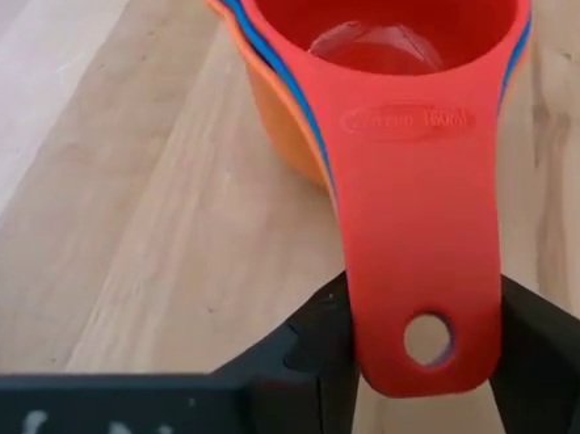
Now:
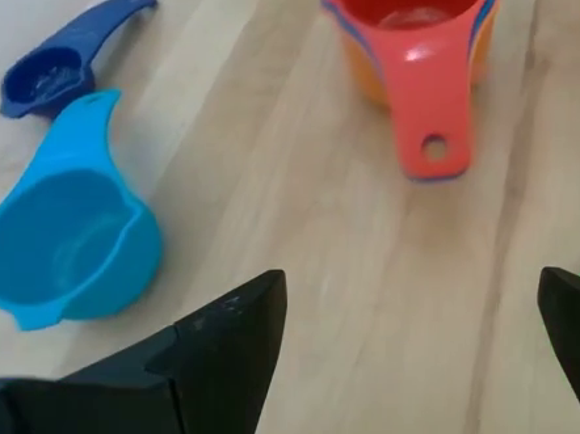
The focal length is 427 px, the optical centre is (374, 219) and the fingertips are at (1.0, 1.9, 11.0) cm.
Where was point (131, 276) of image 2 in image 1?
out of view
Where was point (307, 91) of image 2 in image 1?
[201, 164]
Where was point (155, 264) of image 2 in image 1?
out of view
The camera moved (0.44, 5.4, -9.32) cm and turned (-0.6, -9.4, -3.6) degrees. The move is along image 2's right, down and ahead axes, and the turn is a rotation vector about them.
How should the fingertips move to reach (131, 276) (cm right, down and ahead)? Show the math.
In image 1: out of view, so can't triangulate
Depth: about 19.7 cm
Right of the camera = (x - centre x) * depth / focal length = (131 - 374) * 19.7 / 427 = -11.2 cm
Down from the camera = (y - centre y) * depth / focal length = (276 - 219) * 19.7 / 427 = 2.6 cm
Offset = (right, down, depth) - fingertips = (-11.2, 2.6, 19.7) - (1.0, 1.9, 11.0) = (-12.2, 0.7, 8.7) cm
If I closed now, would that point be between the fingertips? no
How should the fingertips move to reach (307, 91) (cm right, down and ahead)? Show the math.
In image 1: (201, 164)
Lens distortion: small
Without the rotation = (201, 164) rotated by (0.6, 9.4, 3.6) degrees = (282, 154)
Shift in y = 154 - 91 = 63 px
Pixels from centre = 154 - 219 = -65 px
Depth = (focal length * move down - pixels from centre * move ahead) / shift = (427 * 5.4 - (-65) * (-9.32)) / 63 = (2305.8 - 605.8) / 63 = 1700 / 63 = 27.0 cm
Right of the camera = (x - centre x) * depth / focal length = (307 - 374) * 27.0 / 427 = -4.2 cm
Down from the camera = (y - centre y) * depth / focal length = (91 - 219) * 27.0 / 427 = -8.1 cm
Offset = (right, down, depth) - fingertips = (-4.2, -8.1, 27.0) - (1.0, 1.9, 11.0) = (-5.2, -10.0, 16.0) cm
If I closed now, would that point be between the fingertips? no
